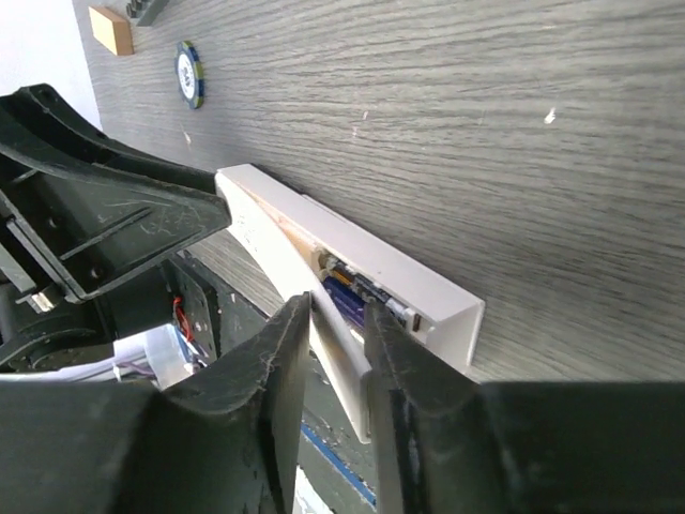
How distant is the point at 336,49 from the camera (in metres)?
0.168

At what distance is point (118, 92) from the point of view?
0.460 metres

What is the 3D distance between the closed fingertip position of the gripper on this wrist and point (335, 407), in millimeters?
114

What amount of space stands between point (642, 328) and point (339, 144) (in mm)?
120

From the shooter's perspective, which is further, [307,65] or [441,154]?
[307,65]

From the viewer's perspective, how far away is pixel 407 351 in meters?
0.100

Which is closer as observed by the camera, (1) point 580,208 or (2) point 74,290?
(1) point 580,208

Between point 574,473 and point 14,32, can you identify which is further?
point 14,32

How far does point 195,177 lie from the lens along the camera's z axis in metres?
0.242

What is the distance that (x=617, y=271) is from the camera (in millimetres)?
106

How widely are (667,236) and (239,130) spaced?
21.0 cm

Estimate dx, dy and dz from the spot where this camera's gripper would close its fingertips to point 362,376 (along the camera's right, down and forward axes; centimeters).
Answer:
(0.7, 1.4, -2.9)

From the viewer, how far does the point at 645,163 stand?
0.096 meters

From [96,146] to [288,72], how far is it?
0.374 feet

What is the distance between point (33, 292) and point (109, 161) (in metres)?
0.074

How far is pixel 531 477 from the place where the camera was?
3.3cm

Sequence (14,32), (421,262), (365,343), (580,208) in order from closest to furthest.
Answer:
(580,208) → (365,343) → (421,262) → (14,32)

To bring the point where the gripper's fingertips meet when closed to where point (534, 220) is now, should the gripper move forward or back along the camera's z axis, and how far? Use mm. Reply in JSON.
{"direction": "back", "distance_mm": 29}

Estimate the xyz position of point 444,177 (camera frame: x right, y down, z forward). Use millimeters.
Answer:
(31, -24, 142)

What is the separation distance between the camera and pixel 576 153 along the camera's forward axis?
0.107 meters

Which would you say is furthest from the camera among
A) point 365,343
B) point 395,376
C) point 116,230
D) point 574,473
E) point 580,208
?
point 116,230

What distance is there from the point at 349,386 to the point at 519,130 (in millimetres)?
81

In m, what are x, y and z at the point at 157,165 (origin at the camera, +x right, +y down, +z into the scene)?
(-0.096, -0.048, 0.240)

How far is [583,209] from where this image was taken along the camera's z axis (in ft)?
0.357

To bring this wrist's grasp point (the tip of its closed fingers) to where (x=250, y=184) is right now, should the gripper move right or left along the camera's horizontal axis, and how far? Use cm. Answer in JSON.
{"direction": "left", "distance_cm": 3.9}

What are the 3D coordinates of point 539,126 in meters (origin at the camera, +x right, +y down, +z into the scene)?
(0.048, -0.032, 0.112)

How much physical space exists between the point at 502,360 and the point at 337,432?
13.6 centimetres
